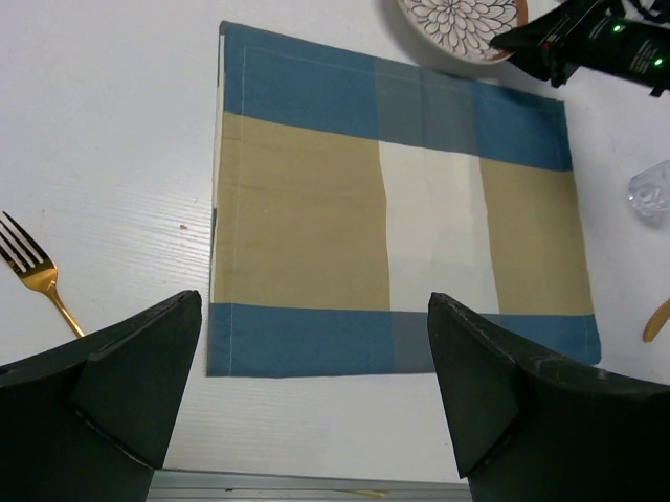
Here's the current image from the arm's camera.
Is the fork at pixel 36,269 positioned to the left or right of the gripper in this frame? left
